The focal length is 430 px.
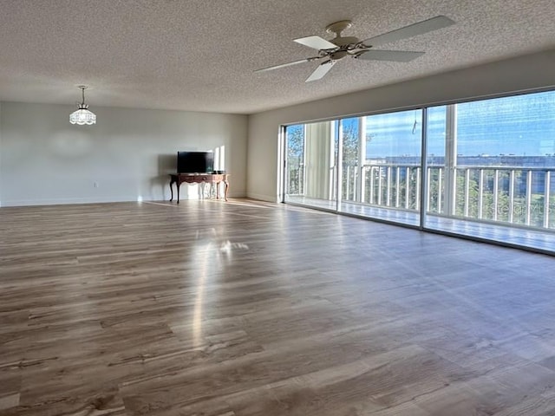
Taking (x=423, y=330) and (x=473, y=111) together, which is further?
(x=473, y=111)

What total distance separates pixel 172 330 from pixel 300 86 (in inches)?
203

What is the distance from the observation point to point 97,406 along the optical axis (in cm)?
180

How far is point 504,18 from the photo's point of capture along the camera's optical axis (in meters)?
3.64

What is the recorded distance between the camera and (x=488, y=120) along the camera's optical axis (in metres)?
6.52

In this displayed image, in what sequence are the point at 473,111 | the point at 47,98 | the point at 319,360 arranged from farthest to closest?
the point at 47,98 → the point at 473,111 → the point at 319,360

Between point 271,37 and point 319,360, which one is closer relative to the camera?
point 319,360

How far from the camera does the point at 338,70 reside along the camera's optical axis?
571cm

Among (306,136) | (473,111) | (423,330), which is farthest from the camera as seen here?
(306,136)

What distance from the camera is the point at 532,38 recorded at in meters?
4.20

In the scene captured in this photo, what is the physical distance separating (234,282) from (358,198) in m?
6.21

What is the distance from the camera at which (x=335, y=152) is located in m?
8.70

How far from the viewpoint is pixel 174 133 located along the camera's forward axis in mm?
10414

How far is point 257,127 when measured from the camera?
1084cm

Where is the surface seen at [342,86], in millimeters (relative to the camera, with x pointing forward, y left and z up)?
(6902, -1051, 1956)

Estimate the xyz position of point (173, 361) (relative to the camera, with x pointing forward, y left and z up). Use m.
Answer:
(2.21, 0.54, -0.79)

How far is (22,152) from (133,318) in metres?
7.94

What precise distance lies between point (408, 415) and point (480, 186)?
242 inches

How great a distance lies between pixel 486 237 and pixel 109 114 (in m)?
8.11

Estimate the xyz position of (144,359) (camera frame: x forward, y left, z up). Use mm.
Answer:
(2232, 691, -786)

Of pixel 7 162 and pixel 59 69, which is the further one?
pixel 7 162

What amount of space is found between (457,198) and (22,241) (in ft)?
21.7

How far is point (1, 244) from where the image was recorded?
507cm
